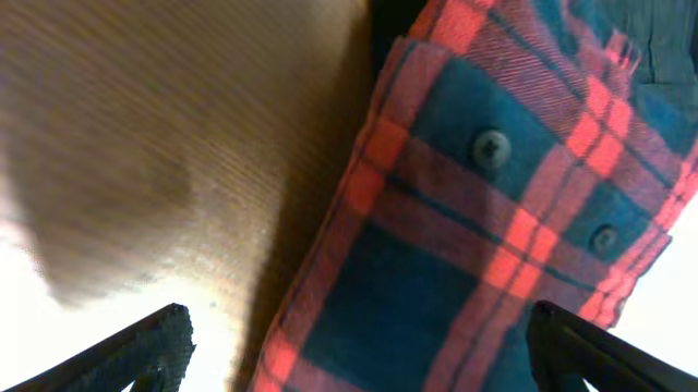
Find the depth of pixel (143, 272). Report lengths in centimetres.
It's roughly 12.8 centimetres from the lens.
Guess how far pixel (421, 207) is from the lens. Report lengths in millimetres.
That's 126 millimetres.
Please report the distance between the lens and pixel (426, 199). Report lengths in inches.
I'd say 5.0 inches.
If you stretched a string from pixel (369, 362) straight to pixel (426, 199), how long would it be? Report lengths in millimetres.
~63 millimetres
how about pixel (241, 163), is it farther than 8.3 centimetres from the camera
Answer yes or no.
yes
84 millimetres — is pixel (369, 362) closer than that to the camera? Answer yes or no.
no
